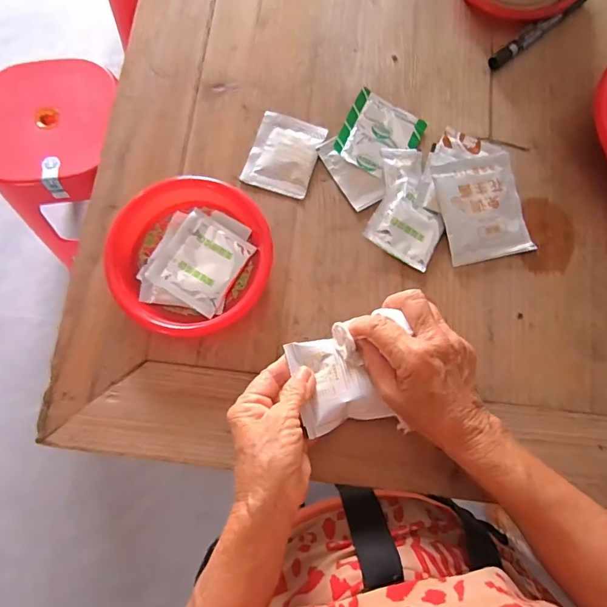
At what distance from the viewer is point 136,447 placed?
37.5 cm

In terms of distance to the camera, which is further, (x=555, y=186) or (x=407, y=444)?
(x=555, y=186)

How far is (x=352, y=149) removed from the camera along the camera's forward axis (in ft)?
1.376

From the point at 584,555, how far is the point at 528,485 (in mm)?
52

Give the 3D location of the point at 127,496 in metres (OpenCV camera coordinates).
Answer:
(-0.461, 0.505, 1.150)

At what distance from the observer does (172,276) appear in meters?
0.385

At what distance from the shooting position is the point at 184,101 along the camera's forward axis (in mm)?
442

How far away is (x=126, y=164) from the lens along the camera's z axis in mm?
428

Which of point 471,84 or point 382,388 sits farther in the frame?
point 471,84

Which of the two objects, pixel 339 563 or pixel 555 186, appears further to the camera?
pixel 555 186

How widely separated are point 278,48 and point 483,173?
247 millimetres

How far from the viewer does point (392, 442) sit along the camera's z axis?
0.366 m

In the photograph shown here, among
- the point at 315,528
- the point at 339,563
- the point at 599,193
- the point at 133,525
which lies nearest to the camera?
the point at 339,563

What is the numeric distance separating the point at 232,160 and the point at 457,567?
1.303 feet

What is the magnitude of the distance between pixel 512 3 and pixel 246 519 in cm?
53.6

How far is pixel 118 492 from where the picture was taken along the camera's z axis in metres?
1.154

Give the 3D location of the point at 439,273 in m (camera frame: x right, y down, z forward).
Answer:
(0.125, -0.028, 0.405)

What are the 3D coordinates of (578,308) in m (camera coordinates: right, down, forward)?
(0.248, 0.004, 0.396)

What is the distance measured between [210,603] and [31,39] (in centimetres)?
181.9

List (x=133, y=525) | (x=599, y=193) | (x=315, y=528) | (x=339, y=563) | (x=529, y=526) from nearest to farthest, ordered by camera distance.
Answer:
(x=529, y=526)
(x=339, y=563)
(x=315, y=528)
(x=599, y=193)
(x=133, y=525)

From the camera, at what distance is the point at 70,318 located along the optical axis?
1.321ft

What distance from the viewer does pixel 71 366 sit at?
15.32 inches

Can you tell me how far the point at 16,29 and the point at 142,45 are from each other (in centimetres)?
141.7
